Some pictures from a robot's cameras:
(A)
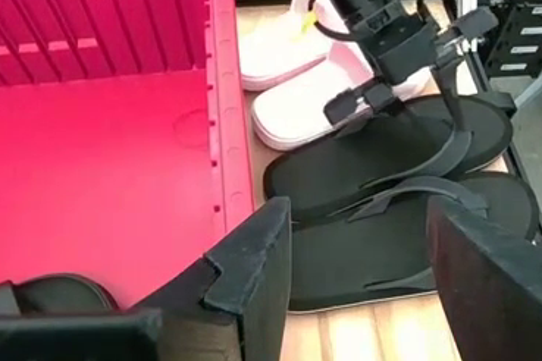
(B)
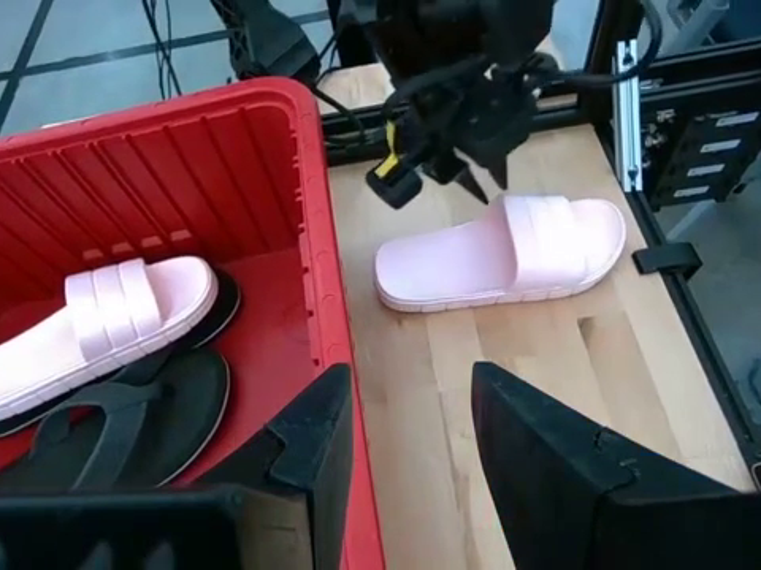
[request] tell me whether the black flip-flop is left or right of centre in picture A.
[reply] right
